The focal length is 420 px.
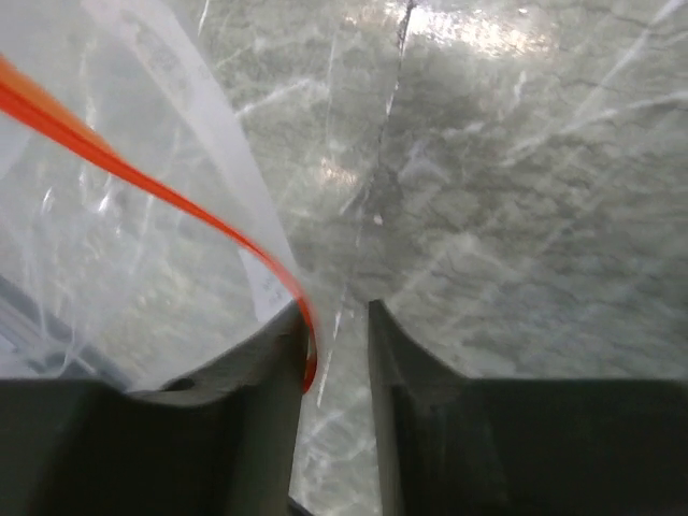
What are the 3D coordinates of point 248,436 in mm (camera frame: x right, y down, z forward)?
(-18, 32, 74)

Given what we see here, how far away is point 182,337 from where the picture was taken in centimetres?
34.6

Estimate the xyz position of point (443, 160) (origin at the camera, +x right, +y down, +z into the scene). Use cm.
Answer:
(4.2, -4.3, 19.3)

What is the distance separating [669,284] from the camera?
0.164 metres

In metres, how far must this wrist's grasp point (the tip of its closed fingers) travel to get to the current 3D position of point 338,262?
0.094

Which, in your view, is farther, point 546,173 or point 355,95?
point 355,95

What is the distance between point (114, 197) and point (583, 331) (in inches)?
13.16

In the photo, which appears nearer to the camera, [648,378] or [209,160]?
[648,378]

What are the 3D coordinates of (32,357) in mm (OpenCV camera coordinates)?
(-402, 128, 526)

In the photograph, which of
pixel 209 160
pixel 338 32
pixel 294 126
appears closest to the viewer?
pixel 338 32

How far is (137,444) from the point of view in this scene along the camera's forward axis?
0.043 m

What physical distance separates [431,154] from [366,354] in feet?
0.406

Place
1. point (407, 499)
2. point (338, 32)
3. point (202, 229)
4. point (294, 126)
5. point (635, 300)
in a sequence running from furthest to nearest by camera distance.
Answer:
point (202, 229)
point (294, 126)
point (338, 32)
point (635, 300)
point (407, 499)

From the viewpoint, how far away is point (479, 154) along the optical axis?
184 mm

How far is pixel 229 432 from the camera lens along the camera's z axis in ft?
0.206

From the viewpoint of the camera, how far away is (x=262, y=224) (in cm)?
26.1

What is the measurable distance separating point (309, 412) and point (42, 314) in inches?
14.56

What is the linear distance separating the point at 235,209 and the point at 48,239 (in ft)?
0.864

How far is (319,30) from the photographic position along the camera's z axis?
7.99 inches

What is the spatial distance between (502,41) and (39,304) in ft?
1.738

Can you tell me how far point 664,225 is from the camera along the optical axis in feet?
0.520

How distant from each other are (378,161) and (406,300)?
0.074 m

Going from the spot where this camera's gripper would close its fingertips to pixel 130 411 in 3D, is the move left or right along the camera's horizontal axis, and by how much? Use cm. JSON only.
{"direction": "left", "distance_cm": 1.7}

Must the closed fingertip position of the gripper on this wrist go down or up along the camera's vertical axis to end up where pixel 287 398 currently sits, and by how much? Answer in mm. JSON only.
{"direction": "down", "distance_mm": 19}

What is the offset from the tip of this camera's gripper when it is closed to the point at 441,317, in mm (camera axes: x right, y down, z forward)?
(52, 14, 70)

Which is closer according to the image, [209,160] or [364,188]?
[364,188]

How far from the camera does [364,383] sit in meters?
0.260
